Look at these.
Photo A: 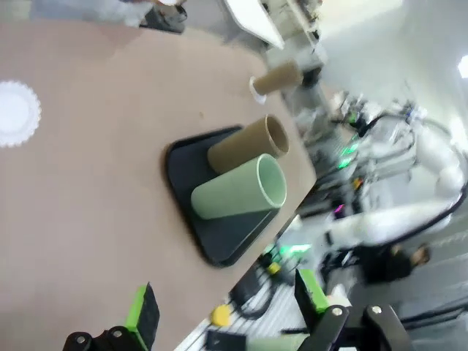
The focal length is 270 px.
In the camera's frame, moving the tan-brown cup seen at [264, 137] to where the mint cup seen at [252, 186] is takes 2.8 centimeters to the left, 8.6 centimeters down and 7.8 centimeters back.
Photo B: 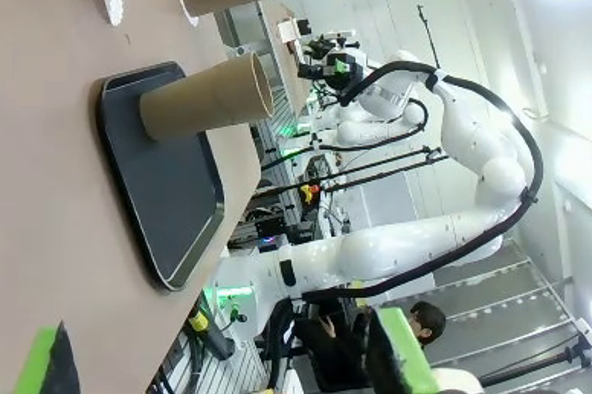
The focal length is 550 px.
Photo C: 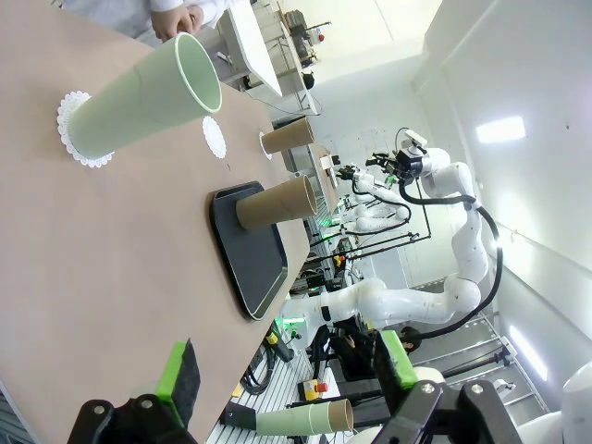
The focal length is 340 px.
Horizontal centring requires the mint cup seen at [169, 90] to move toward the right.
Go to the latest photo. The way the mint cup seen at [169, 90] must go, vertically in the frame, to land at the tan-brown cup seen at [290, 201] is down.
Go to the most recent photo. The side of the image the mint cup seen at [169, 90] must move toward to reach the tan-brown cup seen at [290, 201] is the right.
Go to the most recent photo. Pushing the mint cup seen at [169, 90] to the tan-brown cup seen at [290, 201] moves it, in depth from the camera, farther
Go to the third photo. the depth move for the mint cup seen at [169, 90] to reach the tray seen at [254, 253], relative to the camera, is farther
